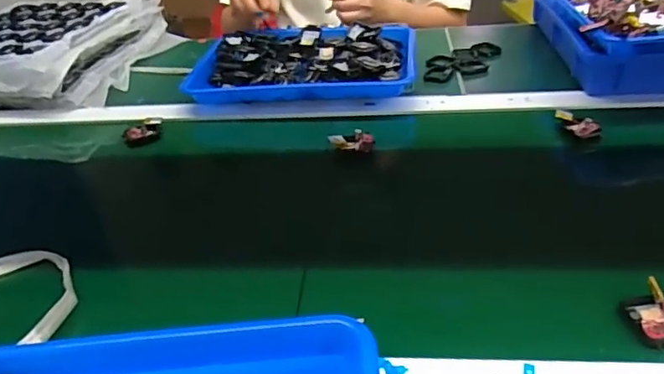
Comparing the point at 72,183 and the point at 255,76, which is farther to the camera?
the point at 72,183

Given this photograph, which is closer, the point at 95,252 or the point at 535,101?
the point at 535,101

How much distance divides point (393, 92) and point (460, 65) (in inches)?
5.74

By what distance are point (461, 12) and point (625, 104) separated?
1.566 ft

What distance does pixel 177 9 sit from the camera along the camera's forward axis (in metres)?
2.366

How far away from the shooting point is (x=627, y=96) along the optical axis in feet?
2.293

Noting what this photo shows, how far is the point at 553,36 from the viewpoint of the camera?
82.8 centimetres

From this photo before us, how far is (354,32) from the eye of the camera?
86.3cm

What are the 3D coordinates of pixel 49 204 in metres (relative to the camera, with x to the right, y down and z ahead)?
(-0.705, 0.043, 1.345)

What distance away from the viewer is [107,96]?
809mm

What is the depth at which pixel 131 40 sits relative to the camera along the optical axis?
3.027 ft

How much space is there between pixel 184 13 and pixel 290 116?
1.839 metres

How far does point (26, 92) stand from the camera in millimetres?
753

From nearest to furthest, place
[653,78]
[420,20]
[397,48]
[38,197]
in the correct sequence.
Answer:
[653,78]
[397,48]
[420,20]
[38,197]

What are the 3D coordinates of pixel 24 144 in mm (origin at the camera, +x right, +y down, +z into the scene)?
(-453, -62, 795)

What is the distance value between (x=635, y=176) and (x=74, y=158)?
32.84 inches

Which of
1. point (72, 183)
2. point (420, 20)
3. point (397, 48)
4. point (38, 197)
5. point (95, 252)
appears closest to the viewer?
point (397, 48)

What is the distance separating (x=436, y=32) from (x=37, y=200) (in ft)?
3.277

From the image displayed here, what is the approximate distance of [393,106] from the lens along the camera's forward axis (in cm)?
74.0

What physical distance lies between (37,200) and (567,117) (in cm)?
118.1

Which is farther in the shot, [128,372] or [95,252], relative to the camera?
[95,252]

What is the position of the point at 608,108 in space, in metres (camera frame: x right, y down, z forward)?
(0.369, -0.105, 0.717)

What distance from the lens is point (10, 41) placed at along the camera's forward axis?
0.812 metres
